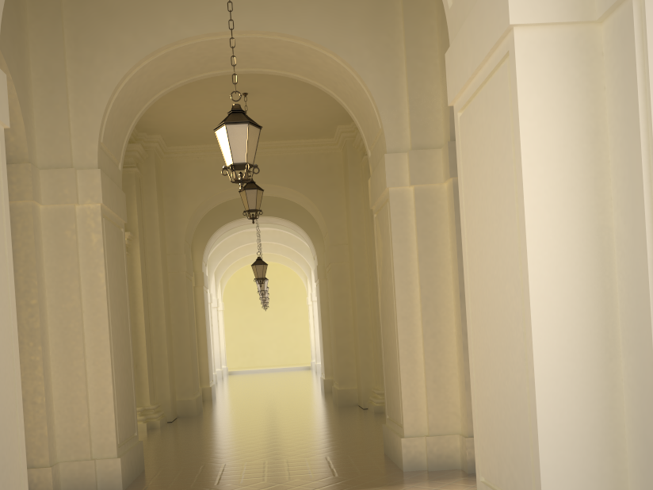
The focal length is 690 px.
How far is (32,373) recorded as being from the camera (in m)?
7.92

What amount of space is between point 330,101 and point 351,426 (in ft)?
21.9

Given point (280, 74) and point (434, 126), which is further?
point (280, 74)

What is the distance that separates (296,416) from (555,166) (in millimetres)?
11797

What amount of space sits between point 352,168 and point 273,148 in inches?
84.7

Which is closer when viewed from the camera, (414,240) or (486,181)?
(486,181)

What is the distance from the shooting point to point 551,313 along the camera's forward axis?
4303 mm

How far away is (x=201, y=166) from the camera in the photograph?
57.2ft

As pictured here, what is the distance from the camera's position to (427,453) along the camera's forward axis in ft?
27.6

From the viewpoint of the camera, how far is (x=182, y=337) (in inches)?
662

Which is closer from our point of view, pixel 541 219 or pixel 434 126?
pixel 541 219

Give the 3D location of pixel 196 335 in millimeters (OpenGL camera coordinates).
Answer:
(-4021, -2802, -21254)

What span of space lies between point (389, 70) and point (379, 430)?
6263mm

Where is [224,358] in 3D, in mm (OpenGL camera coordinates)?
(-5601, -6228, -37578)

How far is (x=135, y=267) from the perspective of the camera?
15.2 meters

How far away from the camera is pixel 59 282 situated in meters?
8.38

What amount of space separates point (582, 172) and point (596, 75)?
0.60 metres

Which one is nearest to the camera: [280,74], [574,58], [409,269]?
[574,58]

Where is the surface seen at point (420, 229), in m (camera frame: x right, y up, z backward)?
(1.17, 0.18, -8.82)

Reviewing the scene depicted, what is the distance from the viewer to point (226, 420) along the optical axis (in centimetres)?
1525

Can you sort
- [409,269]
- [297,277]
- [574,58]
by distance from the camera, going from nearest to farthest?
[574,58] < [409,269] < [297,277]

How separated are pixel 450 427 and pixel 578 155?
495cm

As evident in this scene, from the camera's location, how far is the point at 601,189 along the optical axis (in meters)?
4.43
